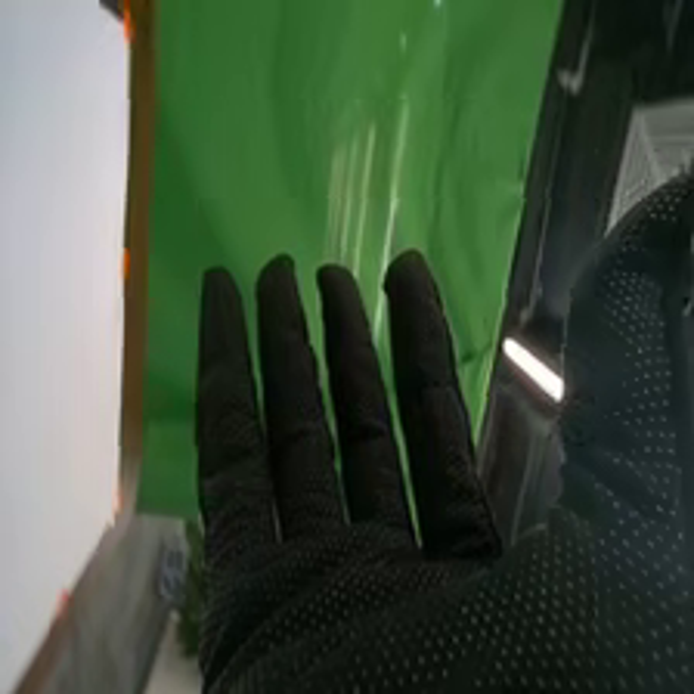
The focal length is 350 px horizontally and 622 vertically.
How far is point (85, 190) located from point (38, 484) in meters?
0.15

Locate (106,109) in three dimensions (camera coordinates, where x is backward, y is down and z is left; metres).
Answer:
(-0.340, -0.130, 0.239)

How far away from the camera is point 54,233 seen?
0.28 metres

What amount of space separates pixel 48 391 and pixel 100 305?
91 mm

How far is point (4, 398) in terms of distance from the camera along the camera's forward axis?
23.8 centimetres

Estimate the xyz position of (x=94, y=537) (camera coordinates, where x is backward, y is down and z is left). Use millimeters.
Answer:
(-392, 123, 289)

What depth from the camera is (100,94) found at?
0.33 metres

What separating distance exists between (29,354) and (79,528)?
14.6 cm

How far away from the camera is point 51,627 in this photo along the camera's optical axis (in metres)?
0.32

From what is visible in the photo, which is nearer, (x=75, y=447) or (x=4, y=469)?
(x=4, y=469)

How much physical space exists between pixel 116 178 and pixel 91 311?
0.09m

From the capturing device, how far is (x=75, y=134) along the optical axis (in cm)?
29.4

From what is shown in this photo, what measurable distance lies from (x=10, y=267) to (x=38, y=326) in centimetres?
3.9

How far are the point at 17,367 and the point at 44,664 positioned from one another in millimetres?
174

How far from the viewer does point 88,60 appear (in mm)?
303

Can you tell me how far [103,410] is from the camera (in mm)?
388

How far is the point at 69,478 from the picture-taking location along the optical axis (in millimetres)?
330

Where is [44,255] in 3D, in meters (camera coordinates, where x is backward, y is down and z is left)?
(-0.268, -0.039, 0.236)

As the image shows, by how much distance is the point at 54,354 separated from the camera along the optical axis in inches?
11.29
